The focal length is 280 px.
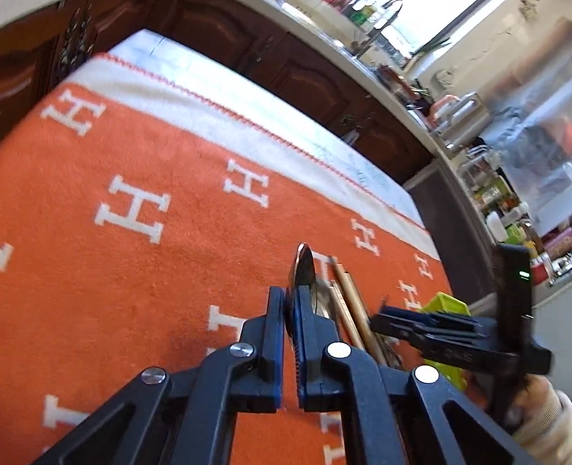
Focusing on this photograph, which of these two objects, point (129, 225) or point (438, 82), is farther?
point (438, 82)

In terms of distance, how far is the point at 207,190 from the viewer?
0.220 m

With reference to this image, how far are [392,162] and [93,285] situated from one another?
108.6 centimetres

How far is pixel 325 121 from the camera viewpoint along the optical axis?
34.08 inches

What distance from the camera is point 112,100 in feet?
0.647

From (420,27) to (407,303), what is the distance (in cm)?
156.7

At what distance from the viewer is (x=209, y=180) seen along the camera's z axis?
22.8cm

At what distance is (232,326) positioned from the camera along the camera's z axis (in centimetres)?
17.1

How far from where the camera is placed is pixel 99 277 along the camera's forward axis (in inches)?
5.13

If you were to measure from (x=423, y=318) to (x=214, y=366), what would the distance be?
247 mm

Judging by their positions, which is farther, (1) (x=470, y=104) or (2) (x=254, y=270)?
(1) (x=470, y=104)

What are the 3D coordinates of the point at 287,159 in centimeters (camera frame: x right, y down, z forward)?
(0.2, -8.7, 33.1)

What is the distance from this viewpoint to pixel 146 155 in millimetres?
196

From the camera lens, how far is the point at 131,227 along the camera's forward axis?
0.159 metres

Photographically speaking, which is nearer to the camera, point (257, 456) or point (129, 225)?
point (257, 456)

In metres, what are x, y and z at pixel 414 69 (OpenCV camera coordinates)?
(0.723, -0.909, 1.271)

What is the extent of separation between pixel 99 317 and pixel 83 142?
128 mm
